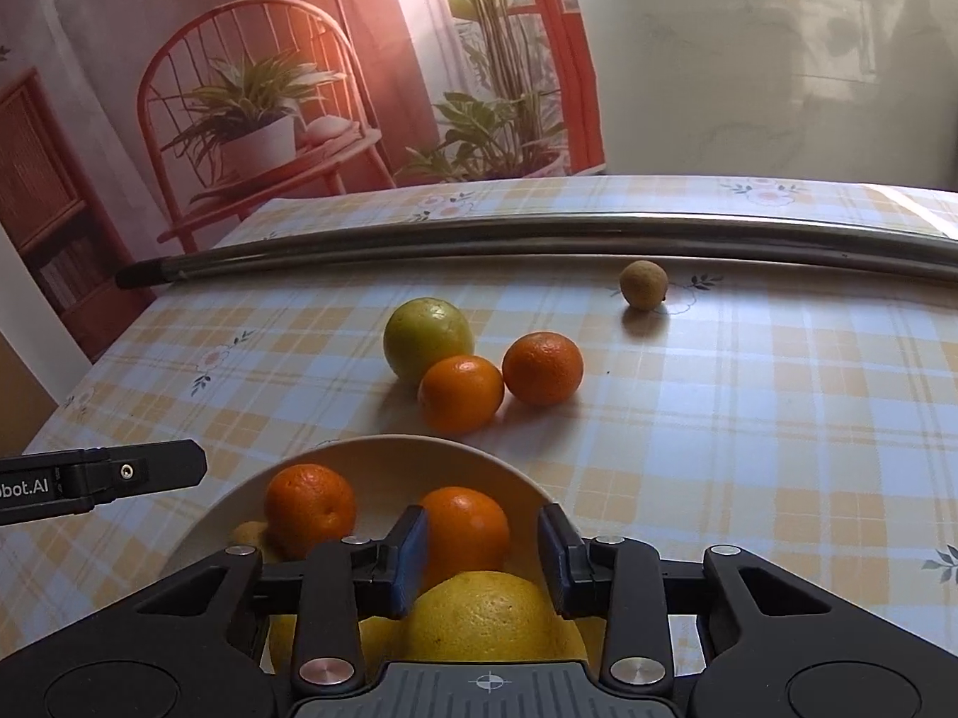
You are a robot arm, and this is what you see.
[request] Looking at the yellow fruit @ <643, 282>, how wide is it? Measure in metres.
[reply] Roughly 0.027 metres
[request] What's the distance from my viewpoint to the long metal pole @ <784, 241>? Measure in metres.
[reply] Roughly 0.268 metres
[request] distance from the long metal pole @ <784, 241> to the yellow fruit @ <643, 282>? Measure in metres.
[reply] Roughly 0.098 metres
